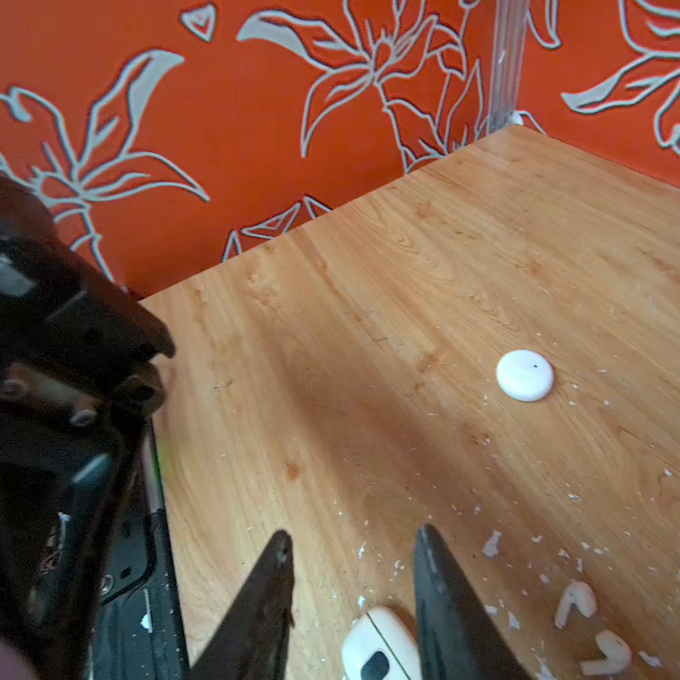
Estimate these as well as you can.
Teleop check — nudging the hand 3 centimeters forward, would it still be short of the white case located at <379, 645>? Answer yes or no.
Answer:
Yes
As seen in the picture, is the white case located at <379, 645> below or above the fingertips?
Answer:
In the picture, the white case located at <379, 645> is below the fingertips.
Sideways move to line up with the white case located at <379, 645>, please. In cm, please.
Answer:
That's 1.8 centimeters to the right.
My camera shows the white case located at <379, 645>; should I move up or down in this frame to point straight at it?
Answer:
It's down.
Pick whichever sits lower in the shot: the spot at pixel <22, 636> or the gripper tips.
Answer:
The spot at pixel <22, 636> is lower in the shot.
